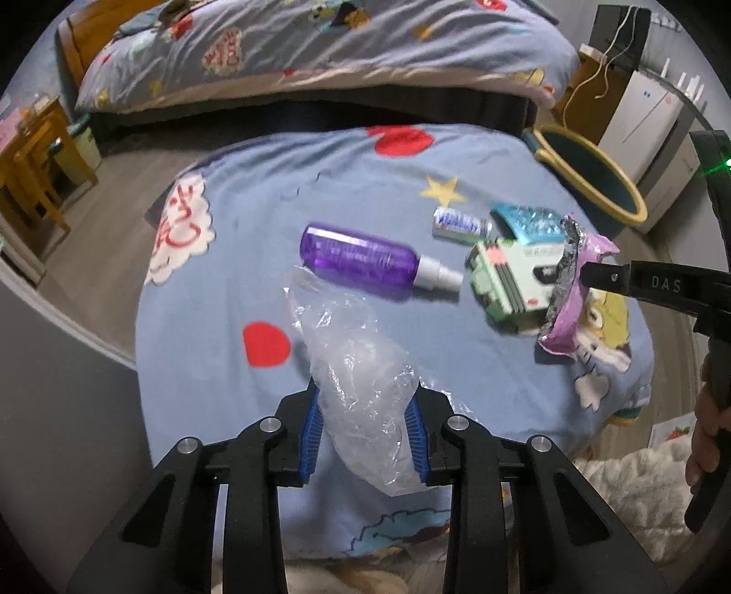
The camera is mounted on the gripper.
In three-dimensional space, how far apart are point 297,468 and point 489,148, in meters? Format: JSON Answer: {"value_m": 0.420}
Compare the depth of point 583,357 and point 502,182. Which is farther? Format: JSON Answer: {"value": "point 502,182"}
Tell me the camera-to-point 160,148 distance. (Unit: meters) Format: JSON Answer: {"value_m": 0.733}
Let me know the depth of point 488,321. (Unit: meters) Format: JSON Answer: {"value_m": 0.209}
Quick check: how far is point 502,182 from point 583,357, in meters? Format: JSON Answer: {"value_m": 0.224}
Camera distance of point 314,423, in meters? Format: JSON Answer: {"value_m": 0.083}
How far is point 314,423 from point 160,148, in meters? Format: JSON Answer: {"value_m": 1.177}
